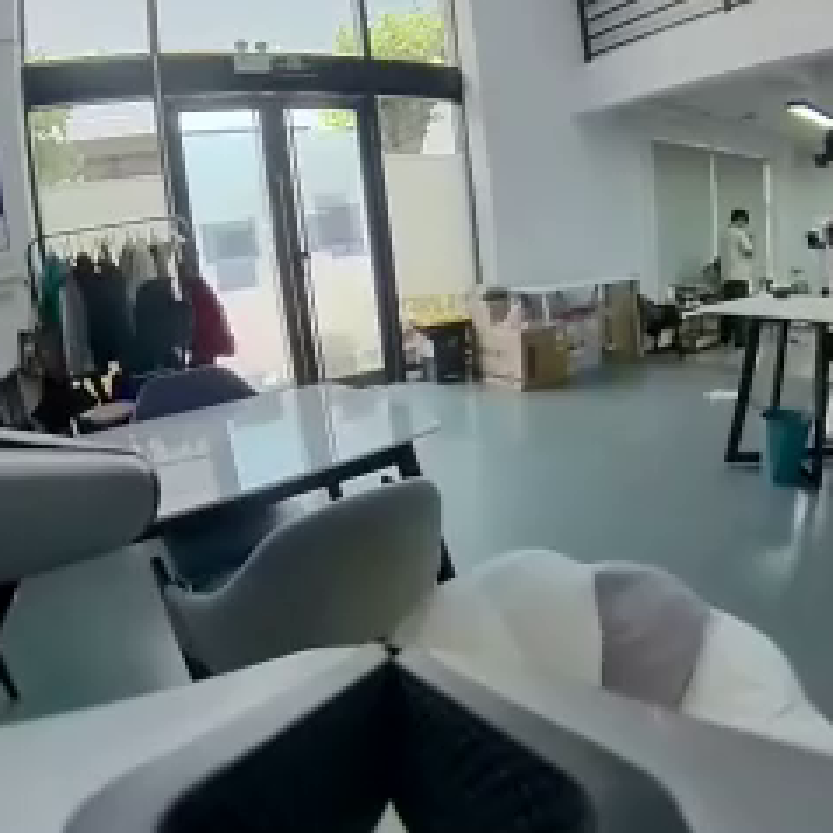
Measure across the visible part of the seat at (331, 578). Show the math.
True span ≈ 37.9 cm
Endpoints: (177, 630), (439, 542)
Apparent span = √((439 − 177)² + (630 − 542)²) = 276 px
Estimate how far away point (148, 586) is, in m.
1.716
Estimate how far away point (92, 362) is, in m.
2.774
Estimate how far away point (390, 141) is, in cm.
387.6
